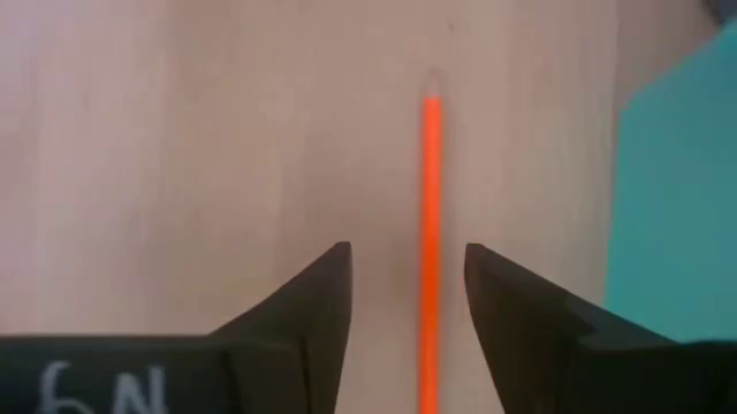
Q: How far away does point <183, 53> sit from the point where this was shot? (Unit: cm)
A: 14.9 cm.
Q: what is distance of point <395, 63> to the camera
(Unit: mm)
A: I'd say 156 mm.
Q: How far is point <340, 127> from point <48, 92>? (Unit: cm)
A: Roughly 11.5 cm.
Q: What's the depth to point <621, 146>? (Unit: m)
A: 0.153 m from the camera.
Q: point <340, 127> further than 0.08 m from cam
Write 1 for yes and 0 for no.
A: 1
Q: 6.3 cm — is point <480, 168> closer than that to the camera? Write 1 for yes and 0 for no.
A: 0
